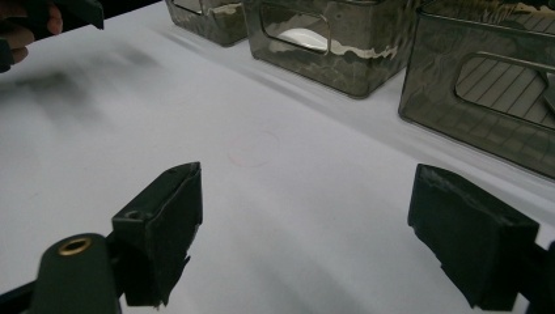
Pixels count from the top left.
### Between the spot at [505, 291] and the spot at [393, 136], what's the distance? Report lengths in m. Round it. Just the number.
0.15

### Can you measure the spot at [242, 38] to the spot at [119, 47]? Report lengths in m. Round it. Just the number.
0.18

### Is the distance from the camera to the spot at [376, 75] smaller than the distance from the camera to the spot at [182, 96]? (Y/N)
Y

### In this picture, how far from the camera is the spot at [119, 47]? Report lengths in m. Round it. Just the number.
0.39

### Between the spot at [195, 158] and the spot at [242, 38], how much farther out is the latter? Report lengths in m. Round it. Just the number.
0.14

